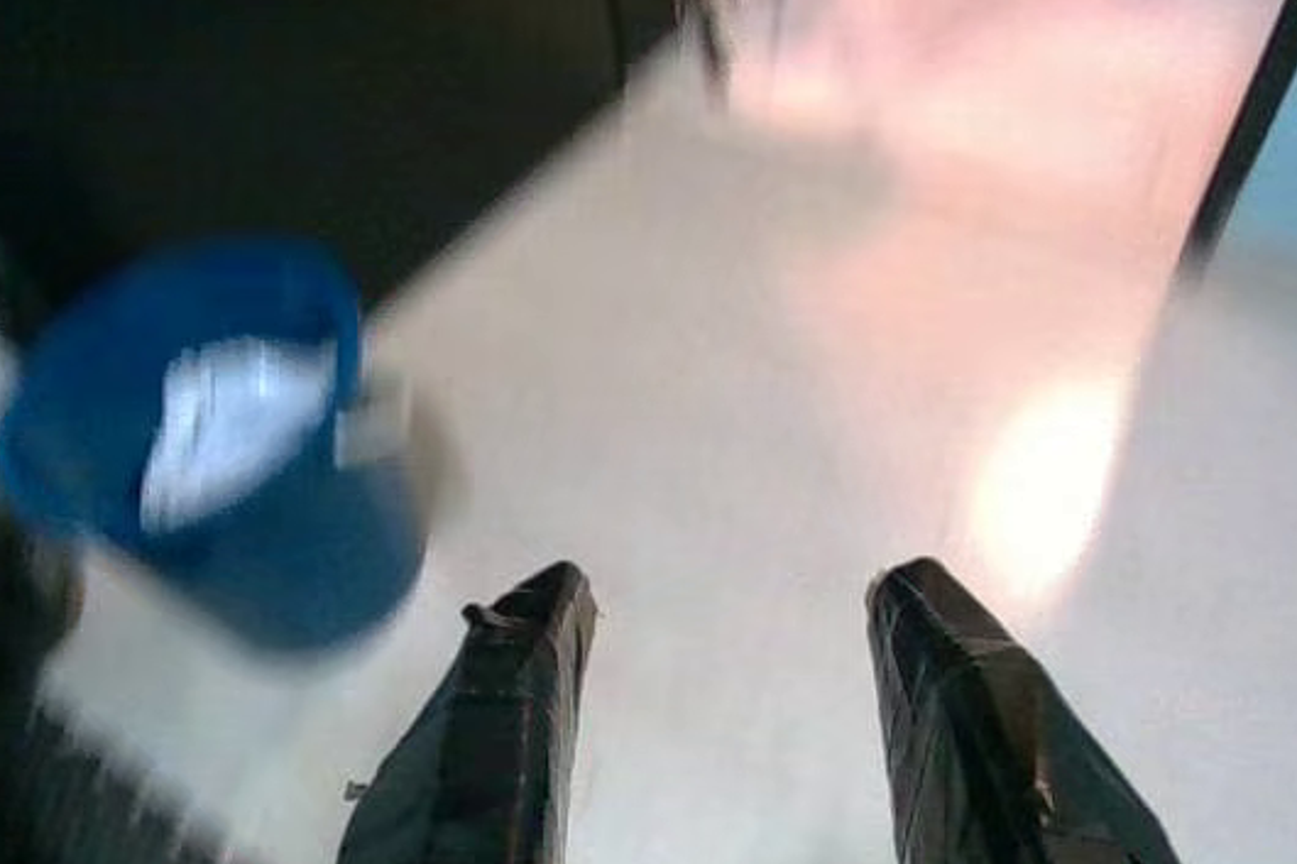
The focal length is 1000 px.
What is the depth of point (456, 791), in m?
0.070
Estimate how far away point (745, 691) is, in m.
0.835
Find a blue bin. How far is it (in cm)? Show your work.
Position in the image: (307, 561)
Endpoints: (143, 261), (242, 634)
Span in the image = √((242 − 143)² + (634 − 261)²) = 386 px
Physical span ≈ 35.1 cm
Depth = focal length × physical span / span in the image = 1000 × 35.1 / 386 = 90.9 cm
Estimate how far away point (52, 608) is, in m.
0.966
